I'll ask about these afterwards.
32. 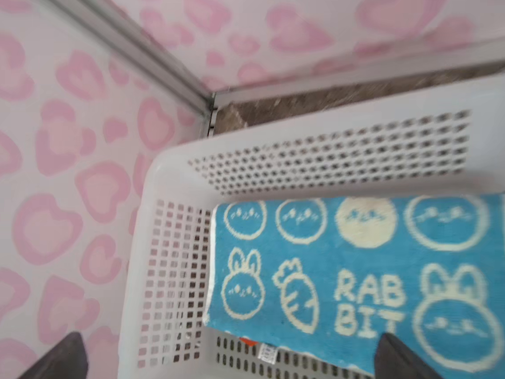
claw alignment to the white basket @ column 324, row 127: Right by 83 mm, up by 14 mm
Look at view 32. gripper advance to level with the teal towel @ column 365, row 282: 130 mm
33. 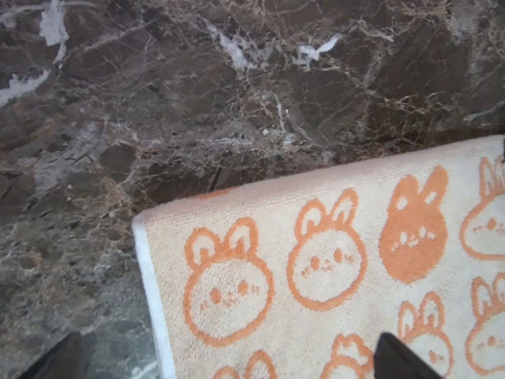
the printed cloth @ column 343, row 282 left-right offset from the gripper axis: Right by 70 mm
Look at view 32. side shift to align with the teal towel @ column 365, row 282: Right by 122 mm
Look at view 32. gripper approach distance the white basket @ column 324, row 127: 175 mm
